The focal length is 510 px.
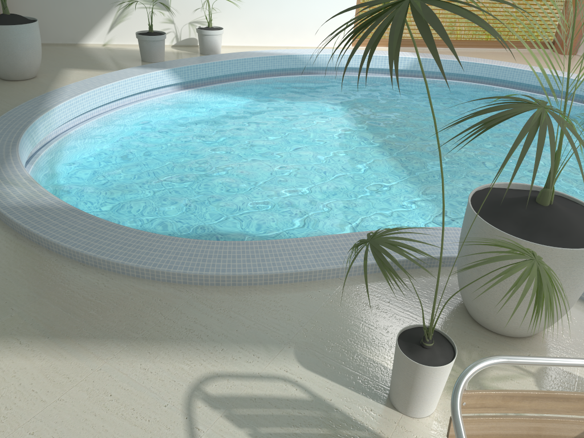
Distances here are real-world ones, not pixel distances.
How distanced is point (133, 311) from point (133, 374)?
43cm

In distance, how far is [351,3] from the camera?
8.33 metres

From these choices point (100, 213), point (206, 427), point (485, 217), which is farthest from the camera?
point (100, 213)

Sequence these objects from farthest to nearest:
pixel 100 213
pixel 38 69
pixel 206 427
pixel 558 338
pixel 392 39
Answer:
pixel 38 69 → pixel 100 213 → pixel 558 338 → pixel 206 427 → pixel 392 39

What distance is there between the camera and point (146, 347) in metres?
2.42

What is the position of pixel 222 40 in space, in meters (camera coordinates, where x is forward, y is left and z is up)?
(8.18, 1.13, 2.88)

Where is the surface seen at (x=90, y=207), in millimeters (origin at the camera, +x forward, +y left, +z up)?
(4038, 1610, 89)

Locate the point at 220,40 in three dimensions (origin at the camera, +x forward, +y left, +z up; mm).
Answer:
(7662, 1076, 2700)

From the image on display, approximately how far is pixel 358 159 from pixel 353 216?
121 centimetres

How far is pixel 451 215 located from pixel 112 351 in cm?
298

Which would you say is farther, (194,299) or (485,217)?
(194,299)

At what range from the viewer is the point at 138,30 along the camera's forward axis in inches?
308

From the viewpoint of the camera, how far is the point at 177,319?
8.56 feet

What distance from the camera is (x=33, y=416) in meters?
2.06

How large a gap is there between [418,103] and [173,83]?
336 cm

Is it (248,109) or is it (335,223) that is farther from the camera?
(248,109)

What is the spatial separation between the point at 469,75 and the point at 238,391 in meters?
7.41

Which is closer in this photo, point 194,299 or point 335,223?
point 194,299

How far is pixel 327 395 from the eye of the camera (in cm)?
224

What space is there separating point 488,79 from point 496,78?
119mm

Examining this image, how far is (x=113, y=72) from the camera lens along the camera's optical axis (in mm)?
6265

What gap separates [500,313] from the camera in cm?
249

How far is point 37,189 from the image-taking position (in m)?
3.56
